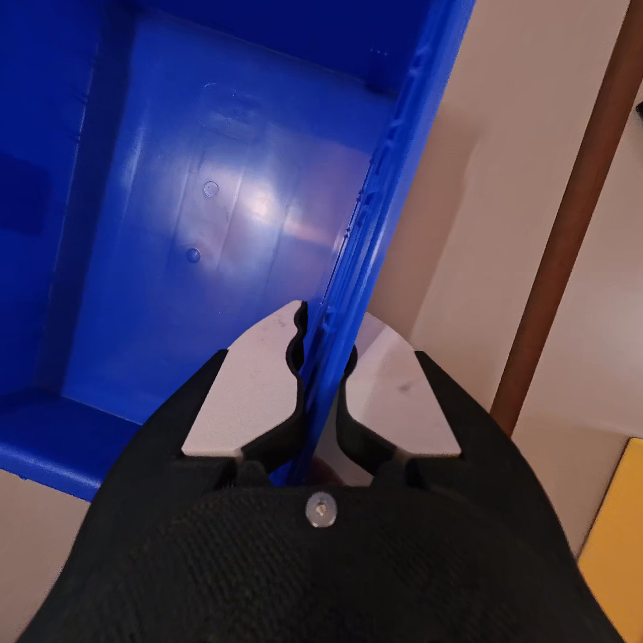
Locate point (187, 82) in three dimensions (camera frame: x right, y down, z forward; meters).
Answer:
(-0.084, -0.150, 0.169)

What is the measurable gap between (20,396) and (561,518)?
1.301 ft

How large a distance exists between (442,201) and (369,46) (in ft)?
0.293

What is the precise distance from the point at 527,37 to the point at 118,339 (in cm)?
32.2

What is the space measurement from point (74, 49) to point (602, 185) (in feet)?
1.069

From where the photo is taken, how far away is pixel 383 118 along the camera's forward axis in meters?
0.164

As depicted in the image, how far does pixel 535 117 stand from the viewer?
0.529ft

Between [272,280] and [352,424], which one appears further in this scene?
[272,280]

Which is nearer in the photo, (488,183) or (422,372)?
(422,372)

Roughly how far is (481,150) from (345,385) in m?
0.176

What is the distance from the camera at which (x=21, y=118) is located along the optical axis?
14.9 centimetres

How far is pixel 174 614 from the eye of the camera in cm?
3.9

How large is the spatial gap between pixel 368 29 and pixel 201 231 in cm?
14.0

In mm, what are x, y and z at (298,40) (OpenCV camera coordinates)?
(-13, -156, 150)

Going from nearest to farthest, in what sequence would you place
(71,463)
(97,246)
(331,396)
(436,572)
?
(436,572), (331,396), (71,463), (97,246)

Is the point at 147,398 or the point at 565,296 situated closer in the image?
the point at 565,296

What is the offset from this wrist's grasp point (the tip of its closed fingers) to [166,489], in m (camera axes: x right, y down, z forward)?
(-0.033, 0.043, -0.088)

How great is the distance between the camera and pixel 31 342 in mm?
190

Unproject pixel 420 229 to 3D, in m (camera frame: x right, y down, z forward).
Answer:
(0.064, -0.060, 0.174)

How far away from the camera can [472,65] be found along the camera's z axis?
0.159 metres

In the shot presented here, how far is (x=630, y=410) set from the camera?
0.596ft

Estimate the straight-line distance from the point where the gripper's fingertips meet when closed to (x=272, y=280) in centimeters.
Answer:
5.4

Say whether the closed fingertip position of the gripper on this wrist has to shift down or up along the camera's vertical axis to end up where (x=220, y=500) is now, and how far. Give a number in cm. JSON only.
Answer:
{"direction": "down", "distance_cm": 4.2}

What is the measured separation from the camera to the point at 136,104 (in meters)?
0.172

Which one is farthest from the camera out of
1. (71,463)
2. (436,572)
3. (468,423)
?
(71,463)

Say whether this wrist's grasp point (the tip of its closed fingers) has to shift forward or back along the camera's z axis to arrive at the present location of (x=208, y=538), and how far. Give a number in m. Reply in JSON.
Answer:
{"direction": "back", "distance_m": 0.098}

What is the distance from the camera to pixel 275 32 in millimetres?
150
